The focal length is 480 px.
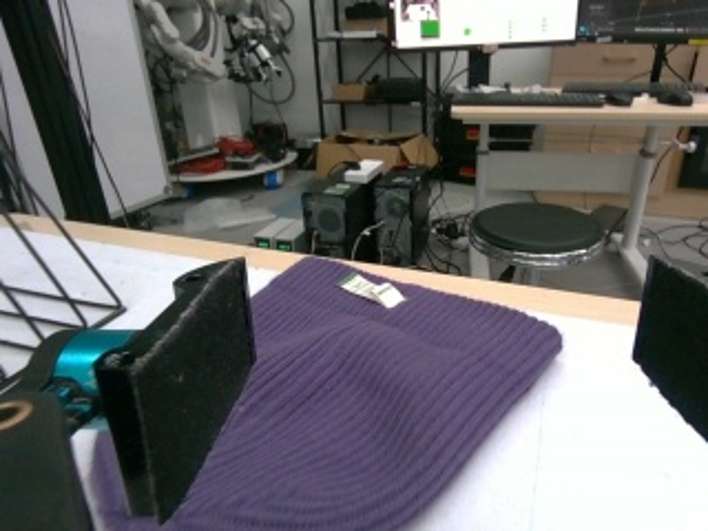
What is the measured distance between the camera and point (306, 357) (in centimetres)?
28.7

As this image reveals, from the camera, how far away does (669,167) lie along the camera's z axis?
2154mm

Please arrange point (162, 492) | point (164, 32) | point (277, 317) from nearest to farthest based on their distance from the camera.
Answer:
1. point (162, 492)
2. point (277, 317)
3. point (164, 32)

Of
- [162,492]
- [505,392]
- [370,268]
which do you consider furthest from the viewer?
[370,268]

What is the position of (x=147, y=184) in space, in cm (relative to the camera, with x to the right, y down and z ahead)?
(-104.4, -41.1, 253.2)

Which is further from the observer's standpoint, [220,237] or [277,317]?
[220,237]

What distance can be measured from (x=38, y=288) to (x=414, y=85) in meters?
2.772

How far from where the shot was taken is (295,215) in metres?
2.530

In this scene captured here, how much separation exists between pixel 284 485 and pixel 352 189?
1.514m

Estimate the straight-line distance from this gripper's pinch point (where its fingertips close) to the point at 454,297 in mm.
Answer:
249

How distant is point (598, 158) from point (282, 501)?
1853 millimetres

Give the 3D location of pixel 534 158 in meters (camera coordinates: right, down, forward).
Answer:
(0.680, -0.405, 1.759)

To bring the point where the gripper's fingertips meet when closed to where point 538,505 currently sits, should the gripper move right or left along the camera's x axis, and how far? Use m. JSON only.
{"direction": "right", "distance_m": 0.069}

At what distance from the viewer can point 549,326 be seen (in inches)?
12.15

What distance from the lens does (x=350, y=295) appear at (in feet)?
1.223

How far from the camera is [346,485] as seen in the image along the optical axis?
0.214 metres

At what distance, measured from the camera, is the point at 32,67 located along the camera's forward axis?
1.261 meters

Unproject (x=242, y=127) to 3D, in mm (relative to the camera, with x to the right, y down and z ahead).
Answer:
(-770, -965, 3420)

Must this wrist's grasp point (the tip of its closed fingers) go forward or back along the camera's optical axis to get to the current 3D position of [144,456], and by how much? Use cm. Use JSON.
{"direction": "back", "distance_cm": 4.5}

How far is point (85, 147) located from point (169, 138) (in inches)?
67.23

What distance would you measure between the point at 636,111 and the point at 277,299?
51.16 inches

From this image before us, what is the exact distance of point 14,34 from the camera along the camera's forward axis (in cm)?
123.3

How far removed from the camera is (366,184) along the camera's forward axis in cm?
174.6

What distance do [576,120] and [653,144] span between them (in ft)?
1.778

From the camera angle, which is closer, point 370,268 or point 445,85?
point 370,268

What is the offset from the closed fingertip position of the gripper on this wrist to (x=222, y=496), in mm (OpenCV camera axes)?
(-76, 96, 106)
